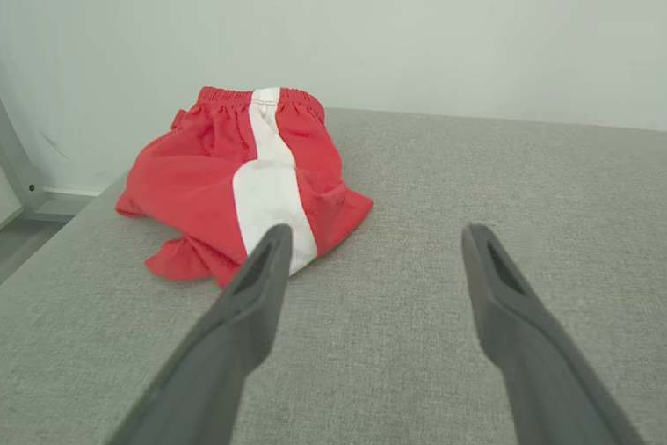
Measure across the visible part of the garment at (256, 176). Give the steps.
True span: about 13.4 cm
Opposite edges: (166, 225), (330, 137)
Apparent span = sqrt((330 - 166)^2 + (225 - 137)^2) = 186 px
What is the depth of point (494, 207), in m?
0.308
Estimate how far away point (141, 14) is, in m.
0.621
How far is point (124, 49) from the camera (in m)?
0.653
